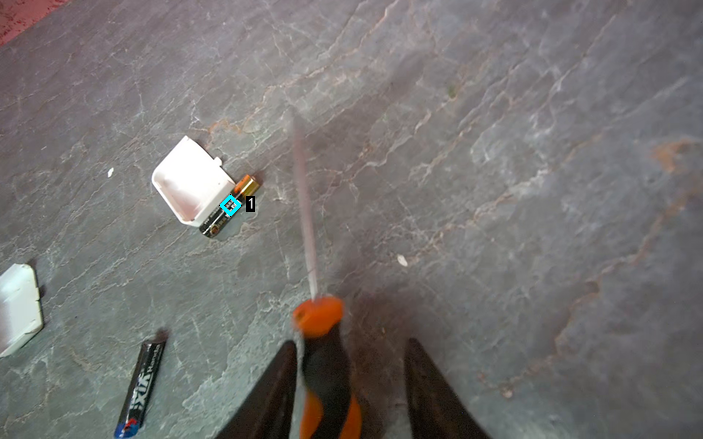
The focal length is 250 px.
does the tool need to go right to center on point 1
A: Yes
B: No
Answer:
B
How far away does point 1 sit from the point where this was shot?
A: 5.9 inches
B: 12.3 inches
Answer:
A
